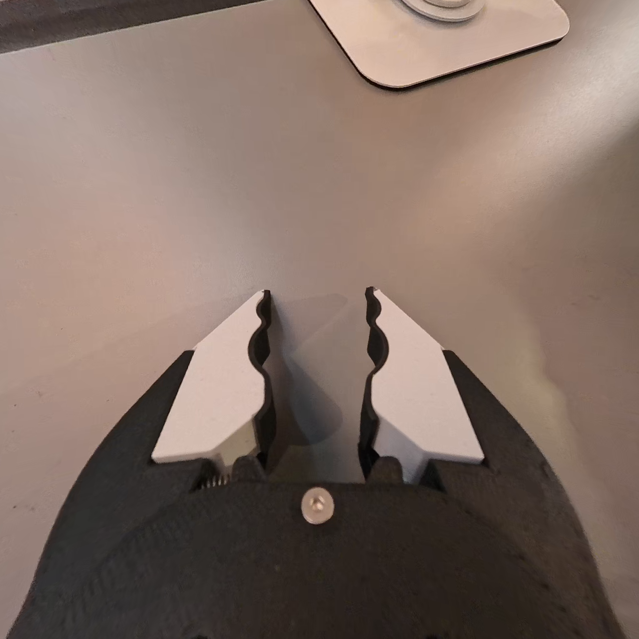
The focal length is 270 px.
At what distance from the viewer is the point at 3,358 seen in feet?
0.43

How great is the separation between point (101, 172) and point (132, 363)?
0.393 ft

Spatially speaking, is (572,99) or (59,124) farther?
(572,99)

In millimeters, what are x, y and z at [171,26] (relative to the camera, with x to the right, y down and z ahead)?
(-109, -216, 197)

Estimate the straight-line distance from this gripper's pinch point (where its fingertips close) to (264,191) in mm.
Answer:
78

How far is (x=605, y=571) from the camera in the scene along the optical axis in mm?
137

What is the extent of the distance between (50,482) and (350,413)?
0.14 metres

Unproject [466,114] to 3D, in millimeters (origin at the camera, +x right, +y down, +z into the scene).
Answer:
(115, -160, 209)

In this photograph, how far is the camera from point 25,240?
147 millimetres

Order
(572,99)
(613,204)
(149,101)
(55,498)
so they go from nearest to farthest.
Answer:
(55,498), (149,101), (613,204), (572,99)

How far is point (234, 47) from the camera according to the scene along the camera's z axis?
0.654 feet

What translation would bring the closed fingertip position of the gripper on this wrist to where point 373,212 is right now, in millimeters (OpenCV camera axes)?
(35, -55, 26)

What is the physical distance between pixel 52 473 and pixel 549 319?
11.10 inches

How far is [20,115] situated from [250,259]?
169mm

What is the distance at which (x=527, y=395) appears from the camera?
157mm

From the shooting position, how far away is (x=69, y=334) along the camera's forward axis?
13.8 centimetres

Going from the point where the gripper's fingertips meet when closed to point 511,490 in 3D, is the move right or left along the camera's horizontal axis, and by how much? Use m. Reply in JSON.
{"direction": "right", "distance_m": 0.039}

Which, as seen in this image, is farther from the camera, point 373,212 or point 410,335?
point 373,212

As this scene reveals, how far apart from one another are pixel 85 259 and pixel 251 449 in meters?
0.15

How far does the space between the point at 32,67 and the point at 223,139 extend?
13.1 centimetres

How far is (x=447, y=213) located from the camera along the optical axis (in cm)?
18.4

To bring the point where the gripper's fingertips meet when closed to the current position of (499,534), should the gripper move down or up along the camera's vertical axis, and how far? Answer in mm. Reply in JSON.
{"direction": "down", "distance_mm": 52}

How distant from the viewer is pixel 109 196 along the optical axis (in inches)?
6.26

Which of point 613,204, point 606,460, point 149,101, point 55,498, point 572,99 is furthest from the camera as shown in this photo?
point 572,99

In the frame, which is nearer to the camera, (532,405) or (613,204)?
(532,405)

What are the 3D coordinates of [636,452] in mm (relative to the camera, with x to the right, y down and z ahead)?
(184, 77, 155)

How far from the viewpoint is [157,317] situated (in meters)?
0.14
